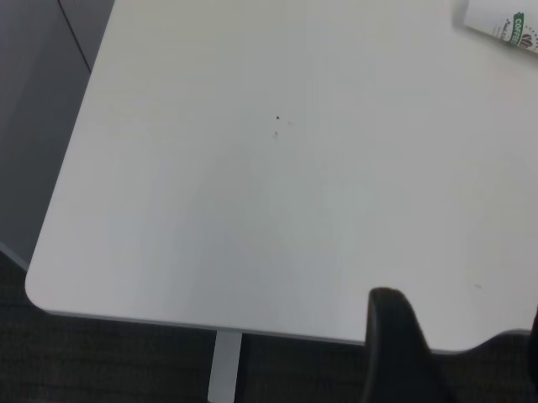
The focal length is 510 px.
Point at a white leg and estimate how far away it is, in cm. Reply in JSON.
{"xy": [224, 369], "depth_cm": 115.8}
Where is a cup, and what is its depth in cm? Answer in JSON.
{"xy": [504, 20], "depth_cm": 59.1}
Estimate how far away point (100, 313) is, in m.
0.48
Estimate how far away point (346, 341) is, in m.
0.47
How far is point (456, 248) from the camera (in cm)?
50.0
